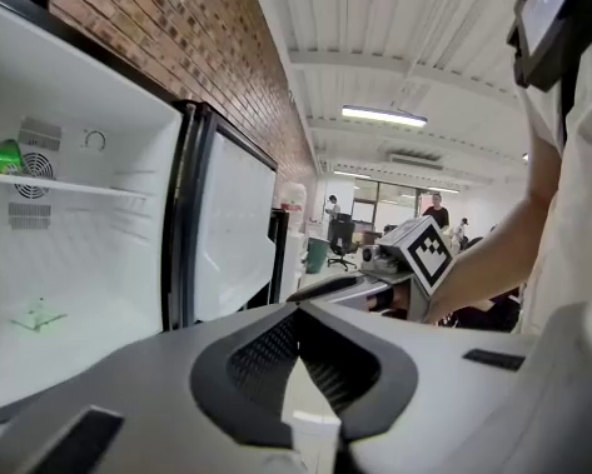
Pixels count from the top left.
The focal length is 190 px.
### How far is the spot at x=277, y=280 away from the spot at x=324, y=185 (m)? Digits only.
3.01

### How far is the spot at x=133, y=254 away from the spot at x=247, y=126 (m)? Digits only.
1.25

### How far is the spot at x=327, y=44 away from the spot at x=371, y=51 (m)? Digits only.
0.53

### What's the range from the camera to the spot at x=371, y=51 (m)? Digits only.
1.48

### Camera distance of the spot at x=277, y=280 (m)? Digits only.
1.00

### How far from the camera would you say the spot at x=327, y=44 is (m)? Digits only.
1.48

### Guess how far the spot at x=133, y=254 is from the lens. Give it in m. Digits only.
0.28

### Check if the spot at x=250, y=113 is closer to camera than the spot at x=324, y=185. Write 1 for yes and 0 for no.
1

